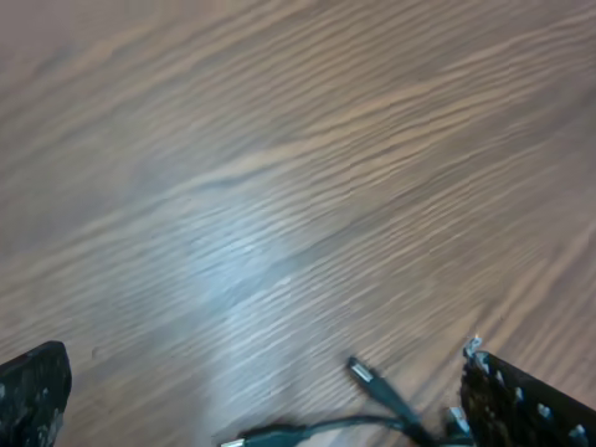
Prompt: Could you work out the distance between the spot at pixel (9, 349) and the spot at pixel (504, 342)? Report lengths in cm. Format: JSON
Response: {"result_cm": 29.4}

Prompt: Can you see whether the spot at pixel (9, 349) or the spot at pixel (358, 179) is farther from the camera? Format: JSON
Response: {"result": "spot at pixel (358, 179)"}

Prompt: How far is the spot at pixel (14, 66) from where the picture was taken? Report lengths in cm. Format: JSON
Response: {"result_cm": 24.4}

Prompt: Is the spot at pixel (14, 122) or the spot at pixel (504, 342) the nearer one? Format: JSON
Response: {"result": "spot at pixel (14, 122)"}

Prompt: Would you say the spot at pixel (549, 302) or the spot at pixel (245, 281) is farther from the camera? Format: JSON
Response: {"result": "spot at pixel (549, 302)"}

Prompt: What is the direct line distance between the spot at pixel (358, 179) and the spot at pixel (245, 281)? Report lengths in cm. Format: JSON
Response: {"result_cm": 10.6}

